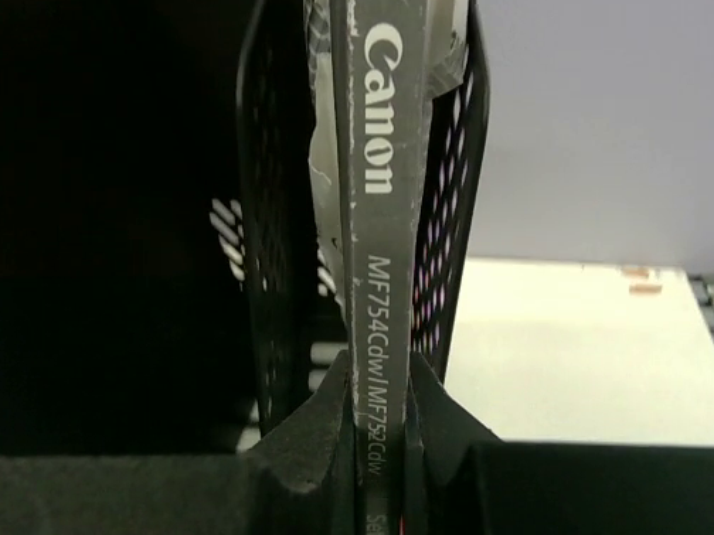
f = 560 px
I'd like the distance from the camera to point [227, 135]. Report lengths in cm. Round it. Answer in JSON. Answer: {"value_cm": 29}
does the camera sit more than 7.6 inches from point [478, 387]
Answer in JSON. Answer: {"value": true}
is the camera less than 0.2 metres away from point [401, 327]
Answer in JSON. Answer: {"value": true}
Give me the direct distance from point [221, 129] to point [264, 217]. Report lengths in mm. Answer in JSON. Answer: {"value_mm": 84}
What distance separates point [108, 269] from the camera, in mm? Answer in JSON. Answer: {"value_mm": 243}
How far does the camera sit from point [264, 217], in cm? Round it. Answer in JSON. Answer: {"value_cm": 23}
